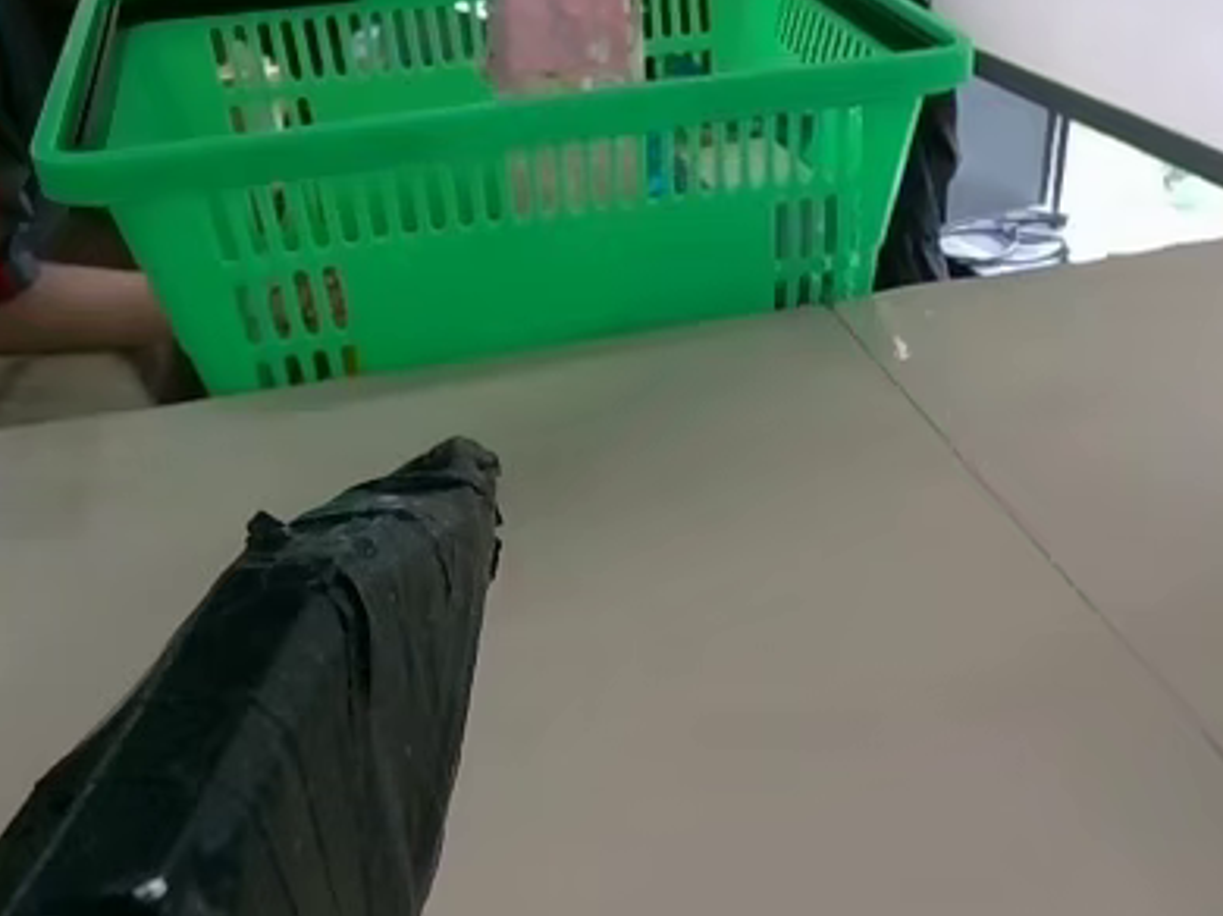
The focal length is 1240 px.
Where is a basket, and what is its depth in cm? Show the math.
Location: (337, 208)
Opposite edges: (59, 198), (914, 116)
Apparent span = sqrt((914 - 59)^2 + (198 - 116)^2) = 859 px
True span ≈ 37.7 cm
Distance from the camera = focal length * true span / apparent span = 1240 * 37.7 / 859 = 54.4 cm
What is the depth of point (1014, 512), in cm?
47.8
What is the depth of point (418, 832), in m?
0.08
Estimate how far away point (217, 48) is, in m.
0.75
